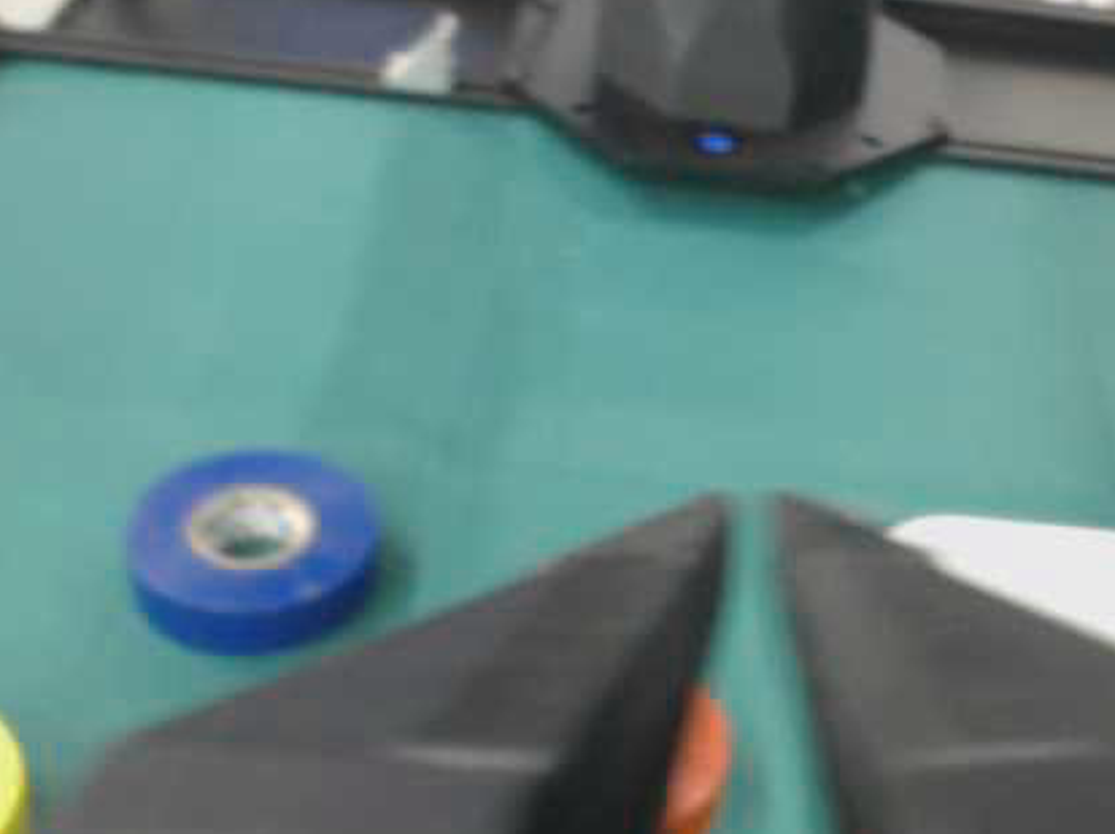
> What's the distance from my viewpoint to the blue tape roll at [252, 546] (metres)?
0.533 m
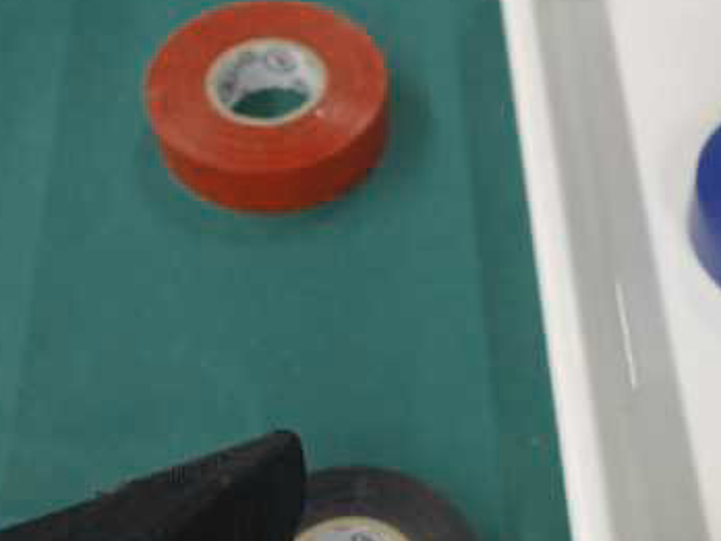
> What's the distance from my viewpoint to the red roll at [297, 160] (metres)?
0.388 m
